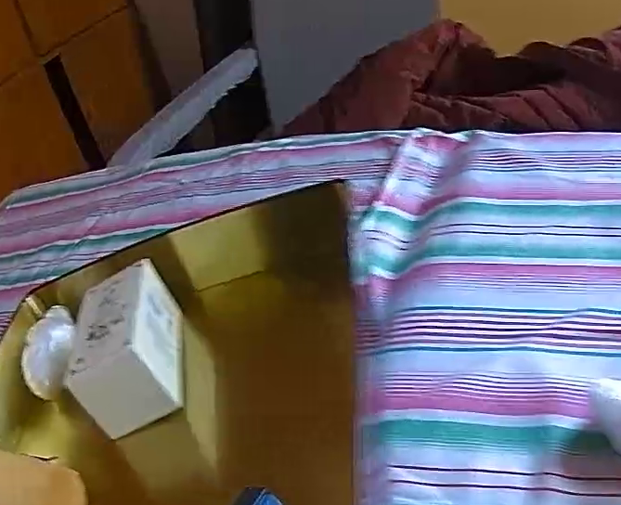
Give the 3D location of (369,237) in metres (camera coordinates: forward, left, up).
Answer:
(0.392, -0.041, 0.010)

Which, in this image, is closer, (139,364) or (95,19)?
(139,364)

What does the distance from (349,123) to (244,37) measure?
69.1 centimetres

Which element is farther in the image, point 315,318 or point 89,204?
point 89,204

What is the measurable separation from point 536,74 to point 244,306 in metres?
0.389

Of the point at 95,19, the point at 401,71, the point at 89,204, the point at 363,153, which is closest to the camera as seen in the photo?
the point at 363,153

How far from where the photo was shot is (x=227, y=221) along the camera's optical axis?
0.381 meters

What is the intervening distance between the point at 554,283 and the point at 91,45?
1.341 meters

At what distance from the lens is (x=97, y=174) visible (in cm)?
75.3

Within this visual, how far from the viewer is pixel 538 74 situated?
54.2cm

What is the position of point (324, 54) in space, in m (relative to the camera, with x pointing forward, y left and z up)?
(1.041, -0.010, 0.373)

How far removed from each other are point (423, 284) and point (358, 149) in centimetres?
21.0

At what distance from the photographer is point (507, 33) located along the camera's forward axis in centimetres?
87.0

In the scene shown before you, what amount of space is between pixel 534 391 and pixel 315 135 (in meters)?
0.407

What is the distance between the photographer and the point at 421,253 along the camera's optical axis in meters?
0.358

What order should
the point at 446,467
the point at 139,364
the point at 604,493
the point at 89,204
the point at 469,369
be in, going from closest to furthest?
1. the point at 604,493
2. the point at 446,467
3. the point at 469,369
4. the point at 139,364
5. the point at 89,204

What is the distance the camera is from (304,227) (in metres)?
0.374

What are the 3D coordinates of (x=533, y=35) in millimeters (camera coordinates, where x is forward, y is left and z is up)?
(850, -343, 371)

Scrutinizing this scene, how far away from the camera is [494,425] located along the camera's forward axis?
0.777 ft

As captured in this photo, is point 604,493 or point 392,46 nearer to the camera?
point 604,493

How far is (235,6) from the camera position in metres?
1.164

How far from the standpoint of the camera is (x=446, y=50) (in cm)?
61.5
